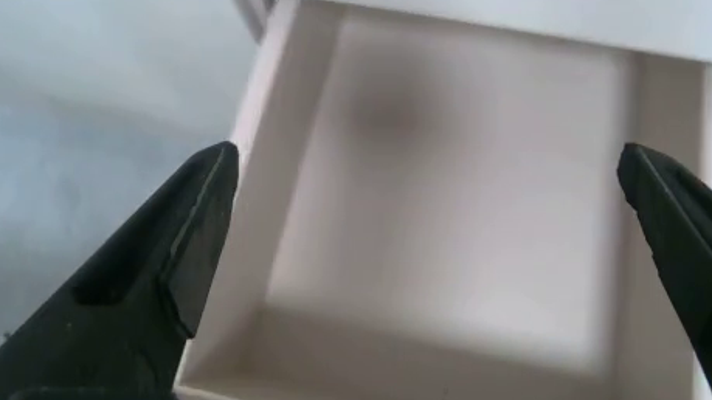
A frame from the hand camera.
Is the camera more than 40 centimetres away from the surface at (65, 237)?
Yes.

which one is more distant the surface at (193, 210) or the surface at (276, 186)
surface at (276, 186)

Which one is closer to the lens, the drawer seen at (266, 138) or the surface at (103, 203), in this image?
drawer seen at (266, 138)

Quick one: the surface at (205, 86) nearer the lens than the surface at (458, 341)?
No.

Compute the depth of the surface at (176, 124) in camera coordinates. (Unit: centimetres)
74.4

